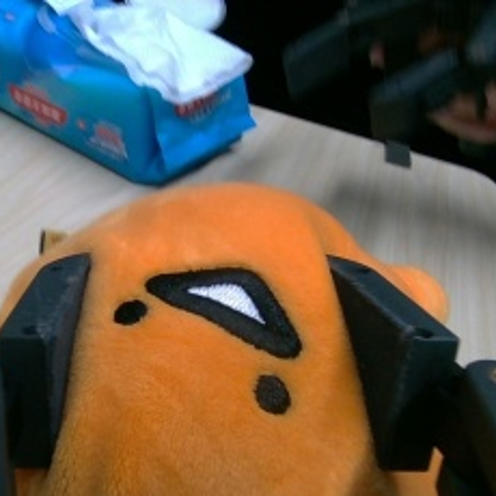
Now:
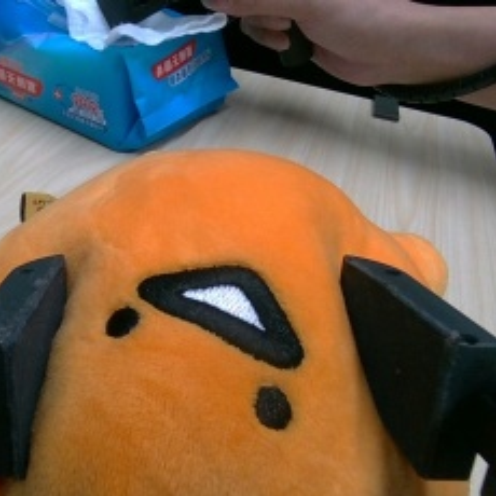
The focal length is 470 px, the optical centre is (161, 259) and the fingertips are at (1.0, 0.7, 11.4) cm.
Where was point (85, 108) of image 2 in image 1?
[107, 140]
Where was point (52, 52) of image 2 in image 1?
[79, 84]
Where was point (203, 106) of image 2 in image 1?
[221, 143]
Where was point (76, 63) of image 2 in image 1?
[102, 96]
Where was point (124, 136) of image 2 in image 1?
[143, 169]
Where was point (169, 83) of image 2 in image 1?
[190, 120]
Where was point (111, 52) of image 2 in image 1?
[136, 89]
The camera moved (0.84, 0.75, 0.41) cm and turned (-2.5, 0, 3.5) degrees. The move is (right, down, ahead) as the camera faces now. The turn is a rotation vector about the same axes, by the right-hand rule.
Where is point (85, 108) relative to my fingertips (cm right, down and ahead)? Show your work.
Match in image 1: (107, 140)
Lens distortion: small
With the camera's turn undone = (107, 140) rotated by (2.5, 0, -3.5) degrees = (98, 122)
Shift in y = 122 - 108 = 14 px
Pixels from centre = 122 - 259 = -137 px
Depth = (focal length * move down - pixels from centre * move ahead) / shift = (470 * 0.75 - (-137) * 0.41) / 14 = (352.5 - (-56.17)) / 14 = 408.67 / 14 = 29.2 cm
Right of the camera = (x - centre x) * depth / focal length = (85 - 161) * 29.2 / 470 = -4.7 cm
Down from the camera = (y - centre y) * depth / focal length = (108 - 259) * 29.2 / 470 = -9.4 cm
Offset = (right, down, depth) - fingertips = (-4.7, -9.4, 29.2) - (1.0, 0.7, 11.4) = (-5.7, -10.1, 17.8) cm
Is that point where the fingertips would close? no
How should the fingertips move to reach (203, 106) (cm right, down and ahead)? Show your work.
Match in image 1: (221, 143)
Lens distortion: small
With the camera's turn undone = (221, 143) rotated by (2.5, 0, -3.5) degrees = (214, 117)
Shift in x = 214 - 203 = 11 px
Pixels from centre = 214 - 161 = 53 px
Depth = (focal length * move right - pixels from centre * move ahead) / shift = (470 * 0.84 - 53 * 0.41) / 11 = (394.8 - 21.73) / 11 = 373.07 / 11 = 33.9 cm
Right of the camera = (x - centre x) * depth / focal length = (203 - 161) * 33.9 / 470 = 3.0 cm
Down from the camera = (y - centre y) * depth / focal length = (106 - 259) * 33.9 / 470 = -11.0 cm
Offset = (right, down, depth) - fingertips = (3.0, -11.0, 33.9) - (1.0, 0.7, 11.4) = (2.0, -11.7, 22.5) cm
Is that point where the fingertips would close? no
